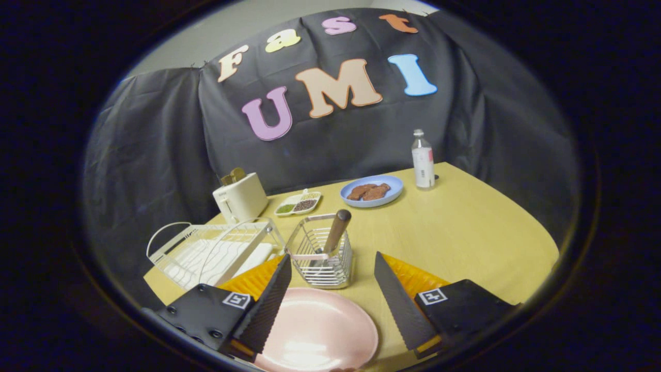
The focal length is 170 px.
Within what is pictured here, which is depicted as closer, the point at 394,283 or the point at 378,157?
the point at 394,283

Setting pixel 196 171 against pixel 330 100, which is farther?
pixel 196 171

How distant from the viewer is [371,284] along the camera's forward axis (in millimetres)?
210

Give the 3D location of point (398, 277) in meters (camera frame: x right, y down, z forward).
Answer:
(0.043, 0.066, 0.097)

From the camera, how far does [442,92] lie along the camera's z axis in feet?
1.724

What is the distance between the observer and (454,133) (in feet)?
1.970

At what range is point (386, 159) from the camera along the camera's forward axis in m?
0.757

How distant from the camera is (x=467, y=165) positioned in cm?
63.1

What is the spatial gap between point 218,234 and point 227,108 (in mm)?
857

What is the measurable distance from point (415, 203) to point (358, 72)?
2.345 feet

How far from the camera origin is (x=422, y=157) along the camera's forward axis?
1.393 feet

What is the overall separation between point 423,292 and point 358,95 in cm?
82.2

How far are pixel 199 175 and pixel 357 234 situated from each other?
41.97 inches

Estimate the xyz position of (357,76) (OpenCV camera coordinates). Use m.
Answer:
(0.103, -0.625, 0.605)

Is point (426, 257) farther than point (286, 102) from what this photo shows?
No

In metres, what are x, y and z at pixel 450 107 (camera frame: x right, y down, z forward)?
(0.532, -0.451, 0.547)

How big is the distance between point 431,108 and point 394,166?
0.378 m

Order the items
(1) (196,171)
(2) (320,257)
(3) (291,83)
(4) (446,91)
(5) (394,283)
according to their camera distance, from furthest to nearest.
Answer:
(1) (196,171)
(3) (291,83)
(4) (446,91)
(2) (320,257)
(5) (394,283)

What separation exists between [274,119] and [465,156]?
99.2 cm

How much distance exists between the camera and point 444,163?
2.218ft

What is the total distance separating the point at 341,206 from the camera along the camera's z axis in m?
0.518

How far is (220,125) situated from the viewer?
0.813 meters

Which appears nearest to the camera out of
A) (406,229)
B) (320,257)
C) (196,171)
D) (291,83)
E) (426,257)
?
(320,257)
